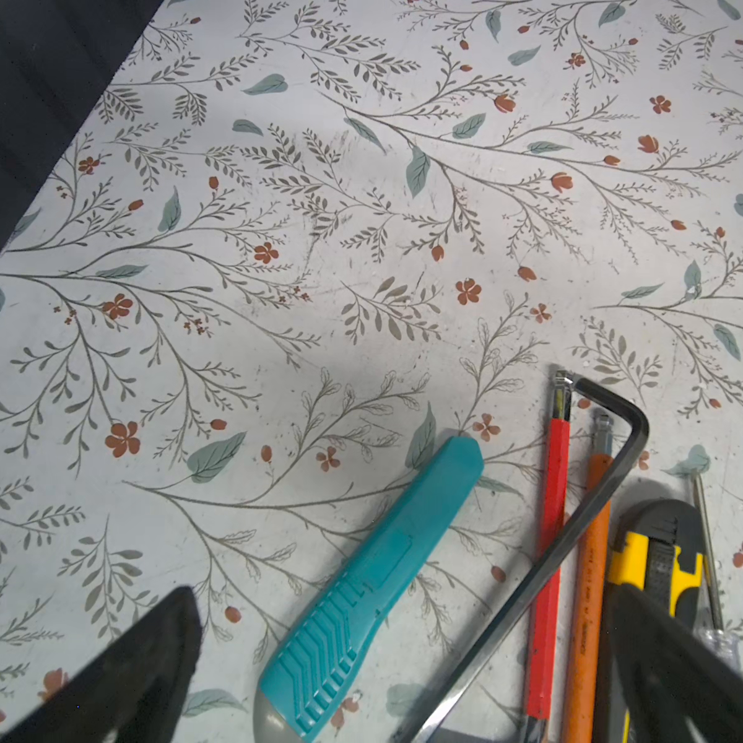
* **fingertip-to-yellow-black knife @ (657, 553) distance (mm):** 160
